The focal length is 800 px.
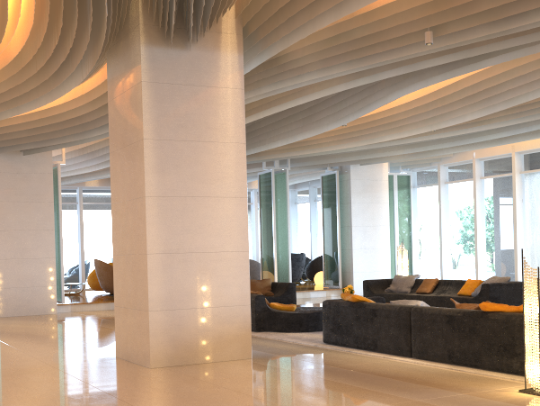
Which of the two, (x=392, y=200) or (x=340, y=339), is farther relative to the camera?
(x=392, y=200)

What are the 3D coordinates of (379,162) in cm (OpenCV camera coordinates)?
(290, -106, 2126)

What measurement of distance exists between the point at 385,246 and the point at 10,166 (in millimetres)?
10167

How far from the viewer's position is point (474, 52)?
382 inches

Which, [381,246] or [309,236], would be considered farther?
[309,236]

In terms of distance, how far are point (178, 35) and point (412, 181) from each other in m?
15.3

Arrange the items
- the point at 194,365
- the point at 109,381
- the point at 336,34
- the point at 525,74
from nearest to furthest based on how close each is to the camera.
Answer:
the point at 109,381 → the point at 194,365 → the point at 336,34 → the point at 525,74

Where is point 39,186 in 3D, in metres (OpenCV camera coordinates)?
(-5.11, -0.35, 17.62)

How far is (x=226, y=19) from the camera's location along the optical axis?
30.6ft

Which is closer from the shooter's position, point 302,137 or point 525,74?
point 525,74

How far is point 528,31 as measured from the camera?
9146 millimetres

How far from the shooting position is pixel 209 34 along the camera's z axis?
9.20 m

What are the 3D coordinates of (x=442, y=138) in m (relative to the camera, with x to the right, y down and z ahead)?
(3.88, -1.44, 18.14)

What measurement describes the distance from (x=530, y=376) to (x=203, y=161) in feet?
14.1

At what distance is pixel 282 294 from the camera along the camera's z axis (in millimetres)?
16373

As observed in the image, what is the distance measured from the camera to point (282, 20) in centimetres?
865

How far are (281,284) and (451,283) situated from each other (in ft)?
11.5

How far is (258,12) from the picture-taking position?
9068 mm

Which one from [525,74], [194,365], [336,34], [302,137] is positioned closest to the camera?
[194,365]

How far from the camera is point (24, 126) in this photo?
612 inches

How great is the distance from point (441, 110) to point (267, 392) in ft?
29.8

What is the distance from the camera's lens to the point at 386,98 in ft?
41.5

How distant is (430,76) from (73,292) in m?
16.0
